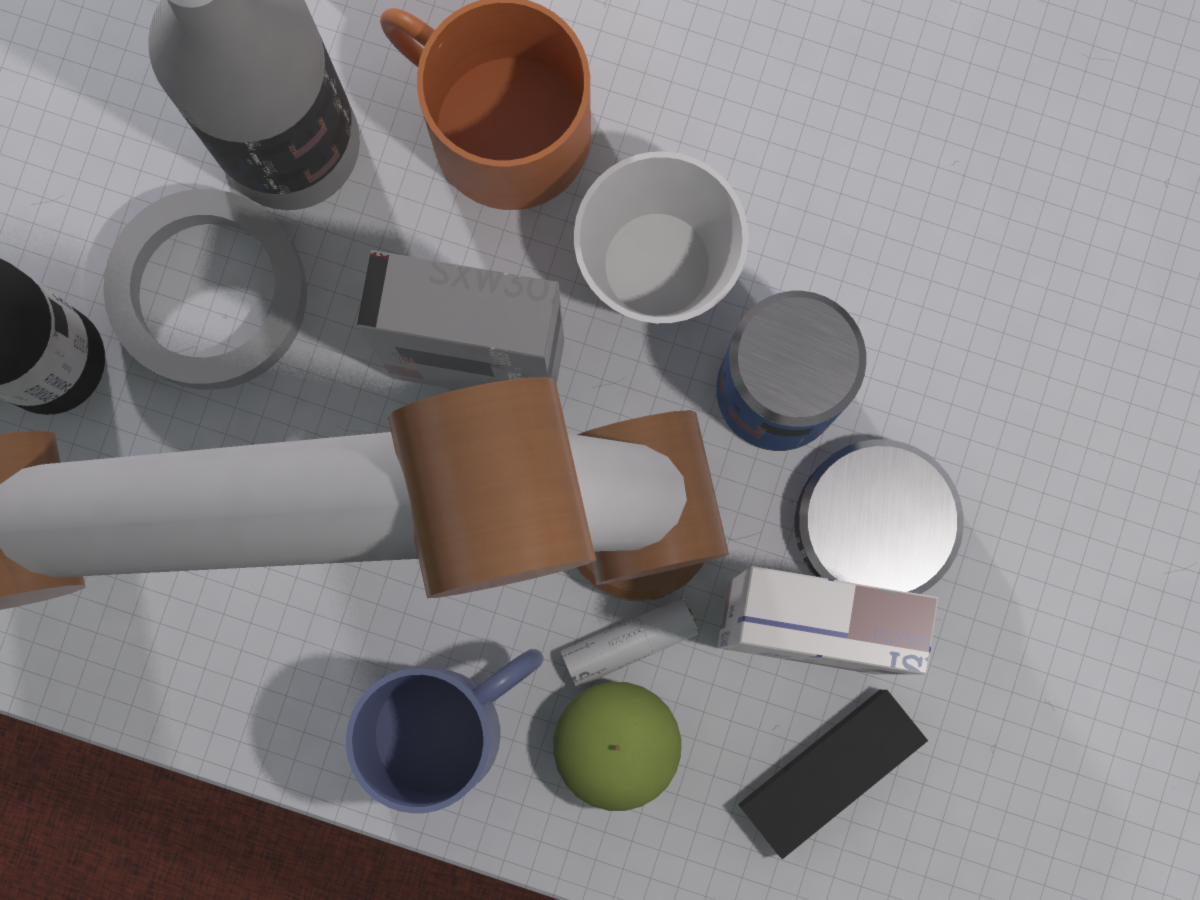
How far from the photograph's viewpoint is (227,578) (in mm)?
1149

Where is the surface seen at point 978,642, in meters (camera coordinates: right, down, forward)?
(0.200, 0.101, 1.146)

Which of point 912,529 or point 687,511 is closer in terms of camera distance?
point 687,511

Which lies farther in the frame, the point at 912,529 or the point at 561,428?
the point at 912,529

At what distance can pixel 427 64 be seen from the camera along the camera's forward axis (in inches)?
42.65

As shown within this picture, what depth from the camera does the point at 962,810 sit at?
1.137 m

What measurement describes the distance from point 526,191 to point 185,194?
0.594ft

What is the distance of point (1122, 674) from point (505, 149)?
0.430m

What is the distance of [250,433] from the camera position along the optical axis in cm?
115.7

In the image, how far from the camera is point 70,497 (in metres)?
0.840

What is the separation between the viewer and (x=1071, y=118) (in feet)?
3.855

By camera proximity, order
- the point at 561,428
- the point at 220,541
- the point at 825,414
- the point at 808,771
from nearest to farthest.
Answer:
the point at 561,428
the point at 220,541
the point at 825,414
the point at 808,771

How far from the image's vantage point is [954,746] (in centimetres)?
114.0

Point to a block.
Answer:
(833,772)

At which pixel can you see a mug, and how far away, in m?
(429, 734), 1.137 m

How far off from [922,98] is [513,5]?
9.42 inches

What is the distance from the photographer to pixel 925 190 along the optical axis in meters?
1.171

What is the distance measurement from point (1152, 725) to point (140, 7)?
0.664 m

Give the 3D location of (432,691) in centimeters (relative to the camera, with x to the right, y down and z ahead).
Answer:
(-8.8, 12.7, 113.9)
